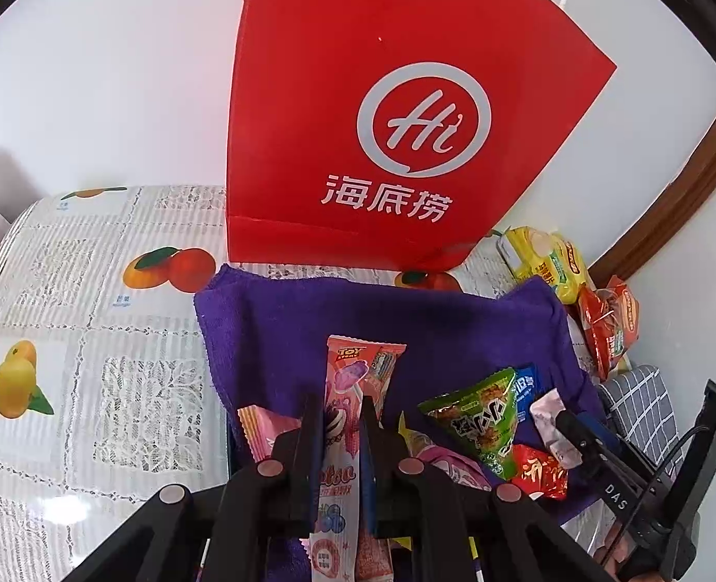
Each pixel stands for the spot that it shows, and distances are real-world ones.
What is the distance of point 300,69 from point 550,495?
34.1cm

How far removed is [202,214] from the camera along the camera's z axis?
0.908ft

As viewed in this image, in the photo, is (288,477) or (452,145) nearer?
(288,477)

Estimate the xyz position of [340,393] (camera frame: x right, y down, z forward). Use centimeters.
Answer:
(-0.6, 3.9, 11.6)

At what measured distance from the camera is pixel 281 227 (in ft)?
0.756

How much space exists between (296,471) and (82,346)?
20.8 cm

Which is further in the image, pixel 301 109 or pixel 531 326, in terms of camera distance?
pixel 531 326

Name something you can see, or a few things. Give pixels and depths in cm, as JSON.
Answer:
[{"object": "red paper bag", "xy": [394, 121], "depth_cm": 16.4}, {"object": "purple towel", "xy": [322, 317], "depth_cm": 22.3}, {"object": "long pink candy packet", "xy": [343, 463], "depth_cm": 10.0}]

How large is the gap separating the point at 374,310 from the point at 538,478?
7.63 inches

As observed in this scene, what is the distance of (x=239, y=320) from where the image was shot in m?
0.185

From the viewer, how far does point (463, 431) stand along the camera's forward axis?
7.95 inches

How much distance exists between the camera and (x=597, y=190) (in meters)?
0.382

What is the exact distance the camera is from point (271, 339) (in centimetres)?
20.7

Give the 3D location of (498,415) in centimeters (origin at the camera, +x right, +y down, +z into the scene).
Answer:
(9.5, 8.0, 18.7)

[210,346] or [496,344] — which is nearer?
[210,346]

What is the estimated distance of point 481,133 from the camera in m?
0.174

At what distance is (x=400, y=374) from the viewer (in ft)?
0.757

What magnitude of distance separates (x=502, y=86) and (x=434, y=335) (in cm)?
19.6
